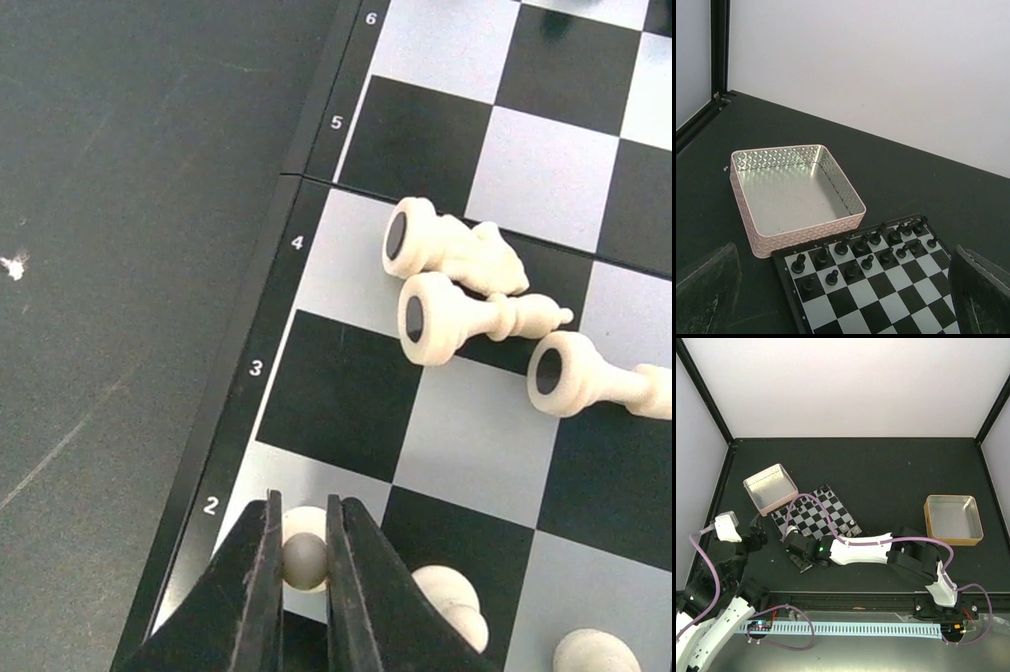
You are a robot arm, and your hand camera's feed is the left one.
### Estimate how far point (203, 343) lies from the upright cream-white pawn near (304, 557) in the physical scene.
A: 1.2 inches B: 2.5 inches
B

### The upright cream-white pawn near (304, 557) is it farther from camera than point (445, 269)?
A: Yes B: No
B

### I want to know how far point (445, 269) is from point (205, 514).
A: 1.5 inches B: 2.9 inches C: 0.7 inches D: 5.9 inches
B

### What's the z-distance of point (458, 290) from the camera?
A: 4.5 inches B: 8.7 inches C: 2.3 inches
A

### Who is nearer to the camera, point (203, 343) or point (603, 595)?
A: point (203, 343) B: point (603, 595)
B

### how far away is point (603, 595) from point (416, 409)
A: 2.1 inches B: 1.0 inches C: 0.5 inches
A

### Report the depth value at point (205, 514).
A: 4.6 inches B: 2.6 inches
A

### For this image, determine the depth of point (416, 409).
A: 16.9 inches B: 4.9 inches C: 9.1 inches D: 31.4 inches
B

